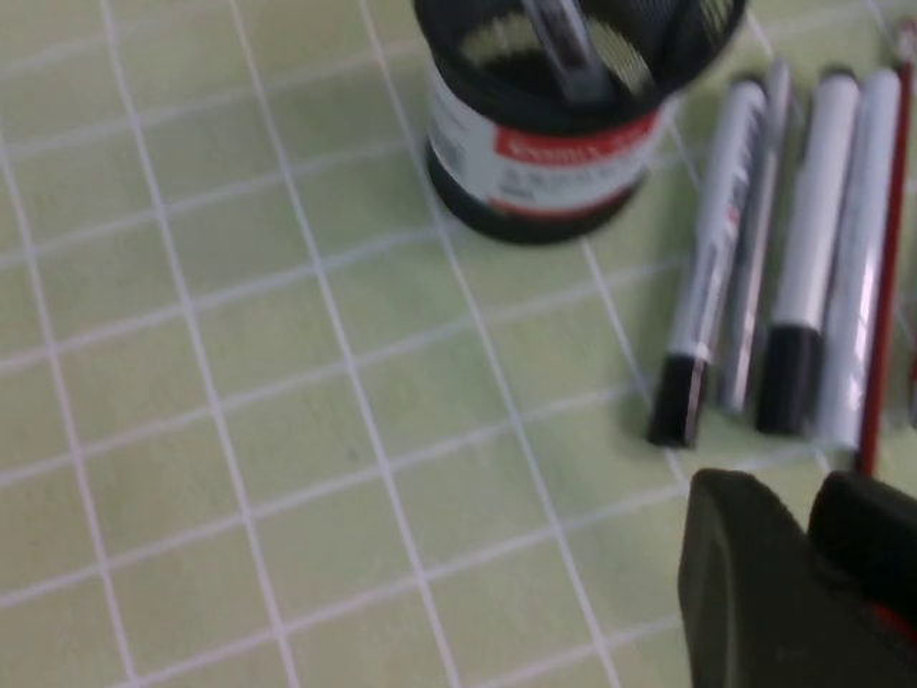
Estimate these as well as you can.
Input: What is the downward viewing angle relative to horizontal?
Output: 73 deg
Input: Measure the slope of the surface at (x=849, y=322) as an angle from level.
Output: 24 deg
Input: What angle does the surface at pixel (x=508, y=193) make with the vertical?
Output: 3 deg
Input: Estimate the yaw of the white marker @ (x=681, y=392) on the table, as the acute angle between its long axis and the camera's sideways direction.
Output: 74 deg
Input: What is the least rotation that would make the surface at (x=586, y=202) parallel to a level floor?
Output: 88 deg
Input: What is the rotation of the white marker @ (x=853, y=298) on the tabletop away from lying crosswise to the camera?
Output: 76 deg
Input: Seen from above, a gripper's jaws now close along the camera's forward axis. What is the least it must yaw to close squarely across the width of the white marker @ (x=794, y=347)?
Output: 76 deg
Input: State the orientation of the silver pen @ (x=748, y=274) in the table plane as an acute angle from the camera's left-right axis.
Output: 77 deg
